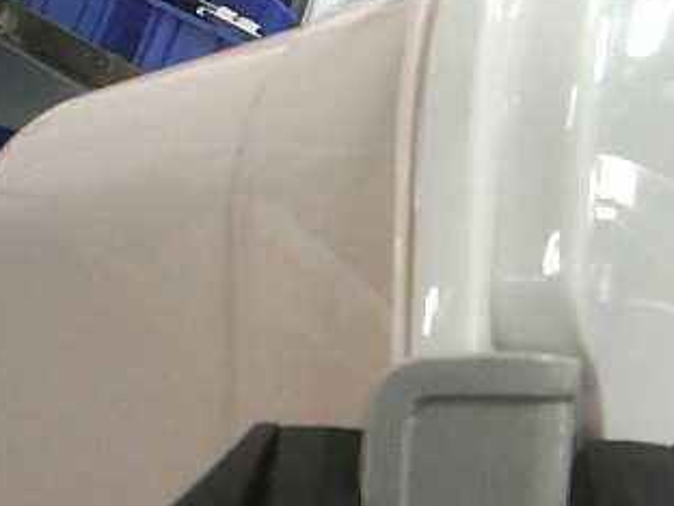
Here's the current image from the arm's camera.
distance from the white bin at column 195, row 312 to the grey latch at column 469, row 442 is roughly 8.2 centimeters
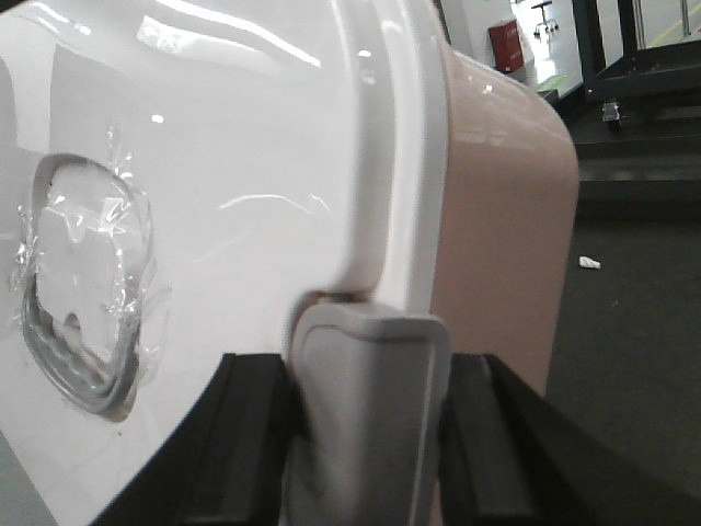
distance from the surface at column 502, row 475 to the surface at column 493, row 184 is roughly 8.6 centimeters
